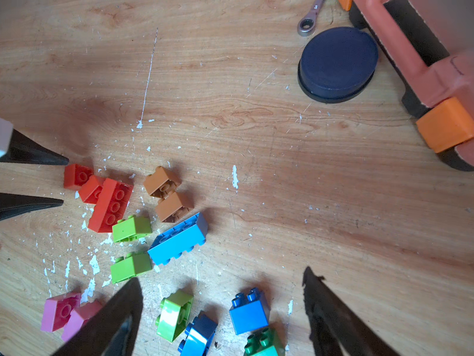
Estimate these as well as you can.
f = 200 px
1. Should the gripper go up or down in the onboard camera view so it's aimed squarely at the lime green plastic brick at (176, 304)?
down
2. Relative to where the hand is now, is the pink brick at (60, 306) left or right?
left
3. Relative to the hand, does the lime green plastic brick at (176, 304) fall on the left or right?
left
4. How much does the wrist need to advance for the fingertips to be even with the pink brick at (60, 306) (centimetres)? Leave out the unit.
9
5. how far forward must the claw go to be level with the lime green plastic brick at (176, 304)
Give it in centimetres. Leave out the unit.
6
